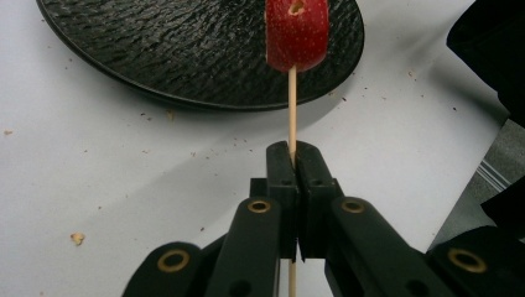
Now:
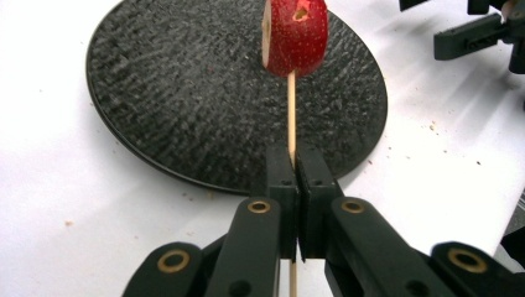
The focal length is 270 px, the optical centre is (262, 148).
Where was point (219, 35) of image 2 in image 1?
out of view
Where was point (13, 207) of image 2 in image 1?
out of view
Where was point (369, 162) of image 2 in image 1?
[343, 99]
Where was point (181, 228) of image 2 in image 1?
[136, 145]
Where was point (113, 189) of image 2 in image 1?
[62, 104]
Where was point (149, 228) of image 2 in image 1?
[100, 143]
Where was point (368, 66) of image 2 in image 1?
[347, 5]
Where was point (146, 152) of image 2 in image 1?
[97, 58]
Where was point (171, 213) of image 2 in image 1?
[126, 131]
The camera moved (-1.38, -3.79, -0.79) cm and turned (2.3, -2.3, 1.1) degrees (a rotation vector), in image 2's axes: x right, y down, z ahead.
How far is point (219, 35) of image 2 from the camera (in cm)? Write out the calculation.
In image 1: out of view, so can't triangulate
Depth ≈ 21.6 cm
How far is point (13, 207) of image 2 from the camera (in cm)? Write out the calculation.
In image 1: out of view, so can't triangulate
Depth ≈ 13.4 cm
